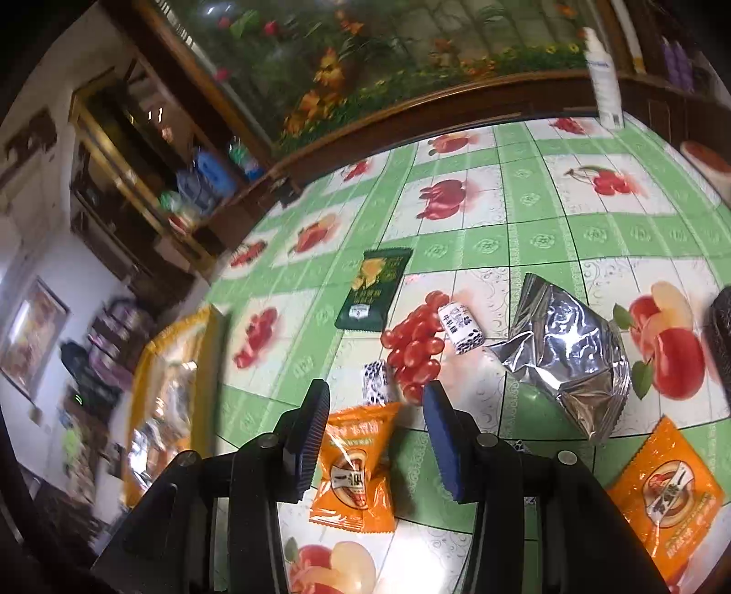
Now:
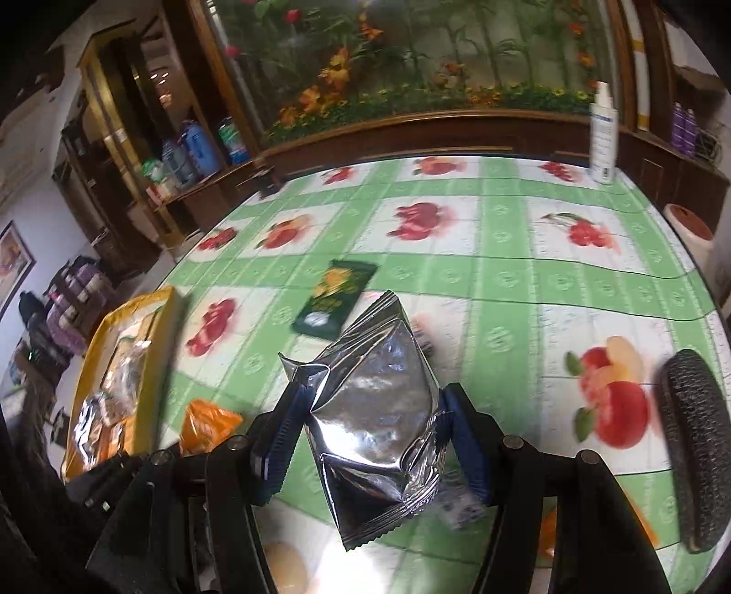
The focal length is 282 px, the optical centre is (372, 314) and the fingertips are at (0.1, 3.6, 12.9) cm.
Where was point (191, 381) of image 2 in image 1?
[242, 394]
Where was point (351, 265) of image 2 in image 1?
[385, 253]
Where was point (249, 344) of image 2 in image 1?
[296, 348]
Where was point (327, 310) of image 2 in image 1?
[368, 301]
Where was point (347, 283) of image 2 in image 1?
[385, 271]
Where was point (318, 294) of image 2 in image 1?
[357, 287]
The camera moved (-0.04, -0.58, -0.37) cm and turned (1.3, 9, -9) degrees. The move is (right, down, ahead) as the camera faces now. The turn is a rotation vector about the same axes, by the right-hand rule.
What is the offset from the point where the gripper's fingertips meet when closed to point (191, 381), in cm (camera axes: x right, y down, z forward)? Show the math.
Same point in image 1: (242, 394)
Lens distortion: too large to triangulate
Estimated depth ≈ 24.8 cm
Right of the camera ≈ -19.2 cm
Down from the camera ≈ 7.1 cm
Offset = (right, down, depth) - fingertips = (-19.2, 7.1, 24.8) - (0.1, 3.6, 12.9) = (-19.3, 3.5, 11.9) cm
Would closing now pinch that exact spot? no
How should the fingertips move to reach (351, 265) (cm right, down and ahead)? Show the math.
Same point in image 1: (385, 253)
Lens distortion: small
Corrected for the turn = (385, 253) rotated by (-1.3, -9, 9) degrees = (350, 259)
Parallax in y = 259 - 265 = -6 px, too small to triangulate
Estimated depth ≈ 28.5 cm
Right of the camera ≈ -2.2 cm
Down from the camera ≈ -5.1 cm
Offset = (right, down, depth) - fingertips = (-2.2, -5.1, 28.5) - (0.1, 3.6, 12.9) = (-2.3, -8.7, 15.6) cm
Would closing now pinch that exact spot? no
